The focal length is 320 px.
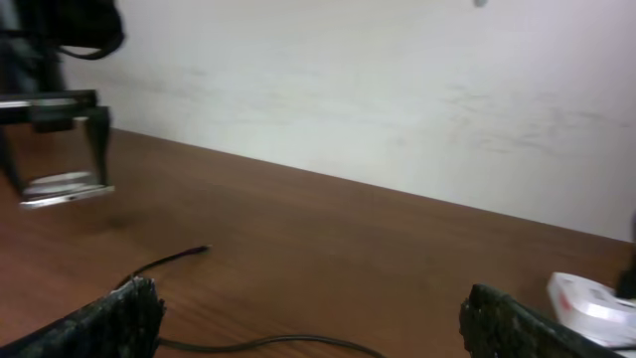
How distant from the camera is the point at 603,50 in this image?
1.471 ft

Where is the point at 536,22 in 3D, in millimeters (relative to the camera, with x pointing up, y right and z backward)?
(226, 322, -465)

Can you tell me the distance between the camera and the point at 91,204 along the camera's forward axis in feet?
1.65

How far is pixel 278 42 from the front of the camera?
24.31 inches

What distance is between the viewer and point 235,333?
30.9cm

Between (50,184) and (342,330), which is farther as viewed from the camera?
(50,184)

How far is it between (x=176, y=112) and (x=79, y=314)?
774 millimetres

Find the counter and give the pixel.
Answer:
[328,229]

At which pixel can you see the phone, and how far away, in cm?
(64, 186), 34.2 cm

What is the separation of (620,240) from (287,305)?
22.27 inches

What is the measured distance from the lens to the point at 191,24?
670 mm

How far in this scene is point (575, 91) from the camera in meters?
0.48

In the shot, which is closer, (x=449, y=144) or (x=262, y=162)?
(x=449, y=144)

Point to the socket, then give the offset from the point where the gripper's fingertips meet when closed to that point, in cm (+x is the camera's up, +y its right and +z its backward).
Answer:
[593,297], offset (-8.0, 26.7, -21.2)

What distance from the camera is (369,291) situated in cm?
37.7

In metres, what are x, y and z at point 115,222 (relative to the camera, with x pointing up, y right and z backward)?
(-0.064, -0.289, -0.464)

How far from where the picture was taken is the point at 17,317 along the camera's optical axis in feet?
1.00

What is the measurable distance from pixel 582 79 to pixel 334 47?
15.22 inches

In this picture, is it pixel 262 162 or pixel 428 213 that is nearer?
pixel 428 213

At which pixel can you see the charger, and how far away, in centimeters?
(194, 251), 41.3 centimeters

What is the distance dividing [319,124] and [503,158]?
33.6 centimetres
